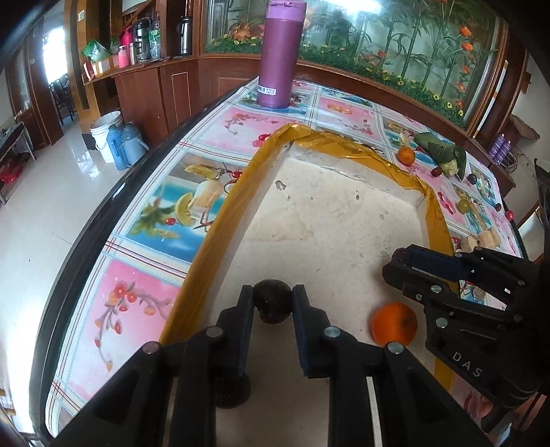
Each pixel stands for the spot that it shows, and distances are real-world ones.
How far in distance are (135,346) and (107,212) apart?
0.434 ft

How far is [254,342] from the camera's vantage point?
125mm

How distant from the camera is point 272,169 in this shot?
0.19 m

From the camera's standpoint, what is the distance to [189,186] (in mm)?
194

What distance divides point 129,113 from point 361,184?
5.222ft

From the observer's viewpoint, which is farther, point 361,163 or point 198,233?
point 361,163

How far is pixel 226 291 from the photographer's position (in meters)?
0.14

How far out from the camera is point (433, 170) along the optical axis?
0.28 m

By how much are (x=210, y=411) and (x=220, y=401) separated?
5.9 centimetres

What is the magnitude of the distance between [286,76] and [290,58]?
0.04m

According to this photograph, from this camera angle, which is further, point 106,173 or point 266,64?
point 106,173

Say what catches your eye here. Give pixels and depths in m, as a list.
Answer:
- round dark fruit (272, 305): 0.115 m
- table (144, 220): 0.166 m

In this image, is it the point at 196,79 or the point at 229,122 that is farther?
the point at 196,79

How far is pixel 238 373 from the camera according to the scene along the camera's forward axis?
63 millimetres

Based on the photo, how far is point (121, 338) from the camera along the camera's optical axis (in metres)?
0.11

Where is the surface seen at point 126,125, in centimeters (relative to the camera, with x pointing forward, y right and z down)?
(102.3, -97.4, -75.1)

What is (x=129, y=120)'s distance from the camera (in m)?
1.09

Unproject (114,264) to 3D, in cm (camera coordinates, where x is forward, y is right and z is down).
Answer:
(13.9, -13.1, 2.3)
